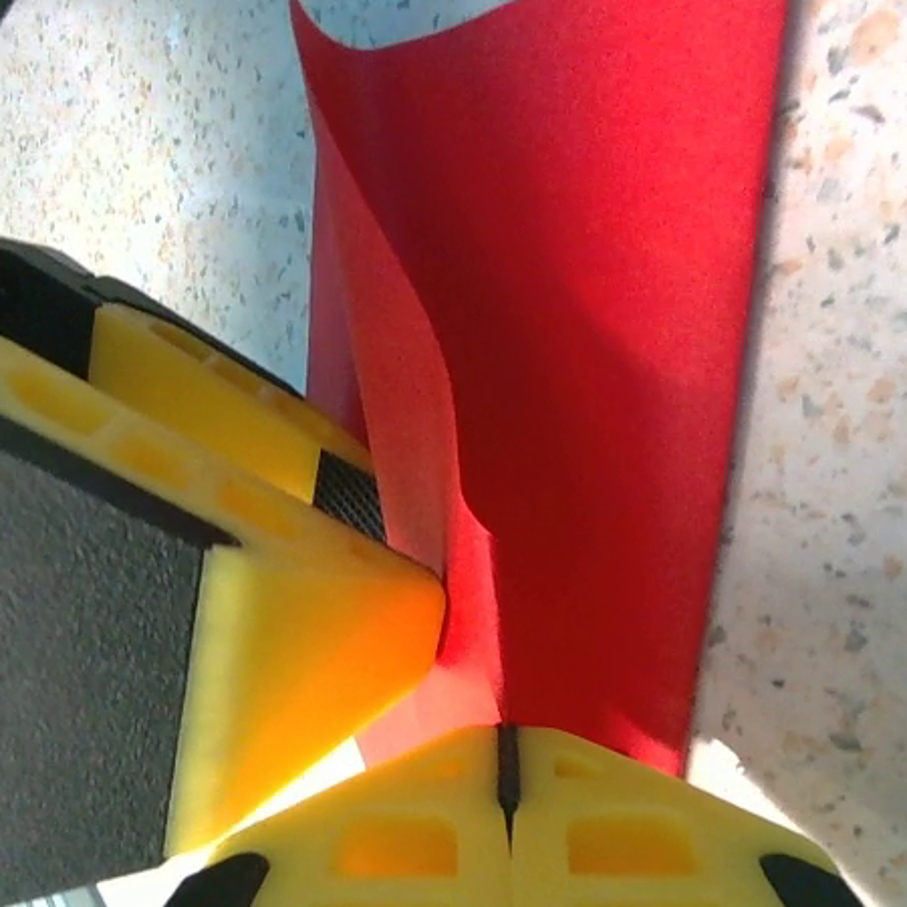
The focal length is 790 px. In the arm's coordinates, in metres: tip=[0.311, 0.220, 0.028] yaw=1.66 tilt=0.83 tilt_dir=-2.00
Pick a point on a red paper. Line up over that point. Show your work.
Red paper: at (599, 347)
Where the gripper would land: (599, 728)
Gap right in the picture ≈ -0.001 m
Gap up in the picture ≈ 0.050 m
Picture right, in the arm's axes = (cos(yaw), sin(yaw)) = (cos(1.66), sin(1.66)) = (-0.089, 0.996)
Picture up, in the arm's axes = (-sin(yaw), cos(yaw)) = (-0.996, -0.089)
Move = gap right * picture right + gap up * picture up = -0.001 * (-0.089, 0.996) + 0.050 * (-0.996, -0.089) = (-0.050, -0.005) m
Goal = tip + move = (0.311, 0.220) + (-0.050, -0.005) = (0.261, 0.215) m
Distance to move = sqrt((-0.050)^2 + (-0.005)^2) = 0.050 m
Lined up before moving (within 0.02 m)? 0.050 >= 0.02, so no
